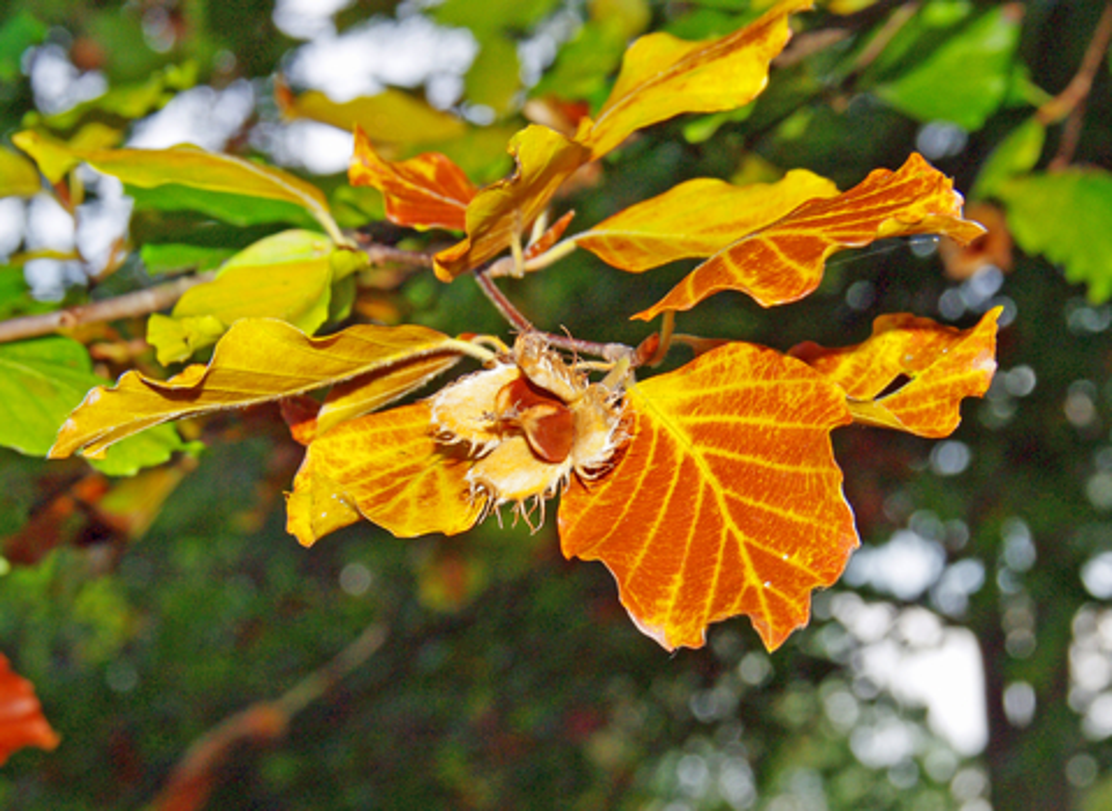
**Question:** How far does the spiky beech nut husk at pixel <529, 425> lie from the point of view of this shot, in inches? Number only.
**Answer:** 7.1

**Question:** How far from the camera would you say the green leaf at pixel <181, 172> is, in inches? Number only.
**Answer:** 9.2

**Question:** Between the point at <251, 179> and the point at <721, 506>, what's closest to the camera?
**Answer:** point at <721, 506>

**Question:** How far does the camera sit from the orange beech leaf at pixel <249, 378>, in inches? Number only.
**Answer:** 7.3

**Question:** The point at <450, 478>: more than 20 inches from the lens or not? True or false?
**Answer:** false

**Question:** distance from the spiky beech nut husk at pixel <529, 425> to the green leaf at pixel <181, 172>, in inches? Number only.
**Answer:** 3.9

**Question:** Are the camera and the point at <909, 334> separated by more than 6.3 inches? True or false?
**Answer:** true

